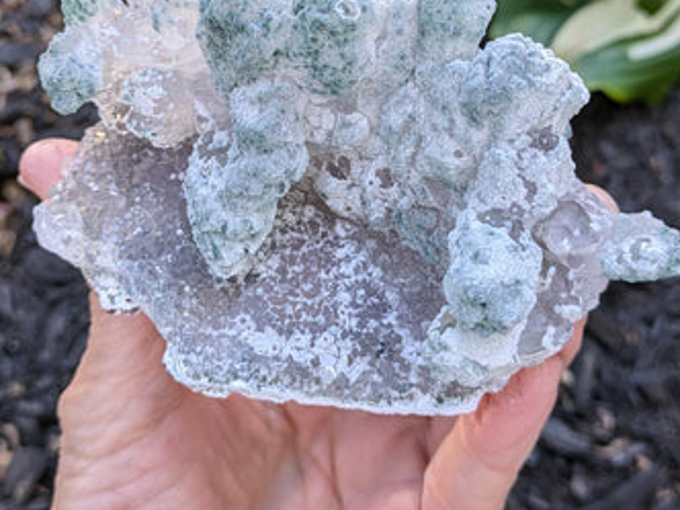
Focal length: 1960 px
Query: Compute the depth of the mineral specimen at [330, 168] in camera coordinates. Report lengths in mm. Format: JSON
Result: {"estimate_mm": 408}
